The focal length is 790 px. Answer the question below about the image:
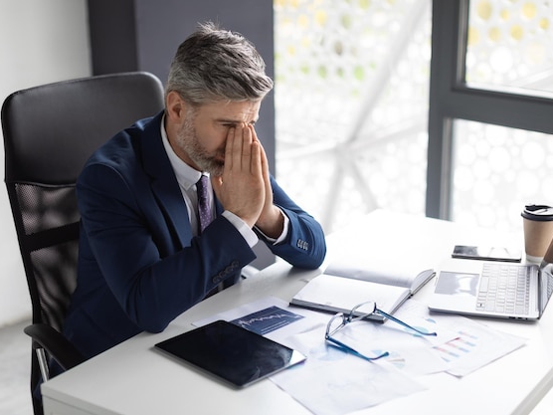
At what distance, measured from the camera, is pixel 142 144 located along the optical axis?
6.20ft

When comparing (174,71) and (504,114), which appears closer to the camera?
(174,71)

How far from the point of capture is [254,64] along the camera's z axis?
1.84 m

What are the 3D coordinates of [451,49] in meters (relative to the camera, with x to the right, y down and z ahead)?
(0.65, -0.59, 2.95)

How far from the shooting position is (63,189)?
1.98 metres

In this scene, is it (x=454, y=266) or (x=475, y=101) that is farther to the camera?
(x=475, y=101)

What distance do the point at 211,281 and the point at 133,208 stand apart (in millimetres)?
245

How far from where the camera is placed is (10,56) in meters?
3.03

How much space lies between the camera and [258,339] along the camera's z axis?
5.27ft

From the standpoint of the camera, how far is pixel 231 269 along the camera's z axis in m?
1.73

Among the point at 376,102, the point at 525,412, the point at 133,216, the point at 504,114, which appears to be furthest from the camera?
the point at 376,102

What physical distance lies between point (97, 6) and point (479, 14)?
1.45 m

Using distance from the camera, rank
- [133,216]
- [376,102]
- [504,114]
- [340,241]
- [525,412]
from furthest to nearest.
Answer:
[376,102] > [504,114] > [340,241] > [133,216] > [525,412]

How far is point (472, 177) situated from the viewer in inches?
124

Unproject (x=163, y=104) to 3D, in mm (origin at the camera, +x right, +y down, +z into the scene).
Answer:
(-315, -286, 2216)

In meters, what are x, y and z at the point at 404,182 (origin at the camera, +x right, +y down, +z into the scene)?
(0.61, -0.12, 3.76)

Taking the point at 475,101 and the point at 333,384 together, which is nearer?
the point at 333,384

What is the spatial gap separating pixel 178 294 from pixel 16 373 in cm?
156

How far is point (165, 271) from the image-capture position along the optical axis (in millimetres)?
1667

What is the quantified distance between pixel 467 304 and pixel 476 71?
4.72ft

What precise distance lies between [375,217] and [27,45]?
156 centimetres

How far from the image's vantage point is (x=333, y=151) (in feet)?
13.3

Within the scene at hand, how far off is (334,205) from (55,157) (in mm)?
2319
